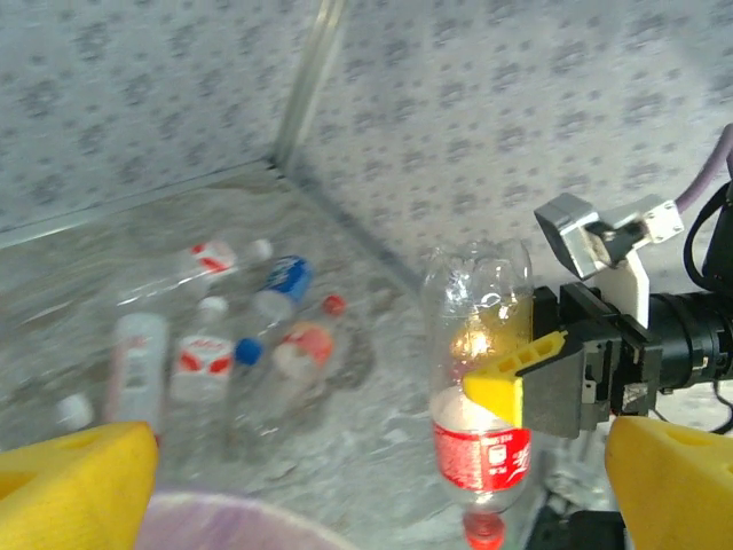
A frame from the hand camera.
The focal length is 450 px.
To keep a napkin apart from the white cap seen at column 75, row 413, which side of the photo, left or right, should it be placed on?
right
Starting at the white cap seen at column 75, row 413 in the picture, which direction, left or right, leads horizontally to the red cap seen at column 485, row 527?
right
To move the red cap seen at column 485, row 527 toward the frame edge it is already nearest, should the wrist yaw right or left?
left
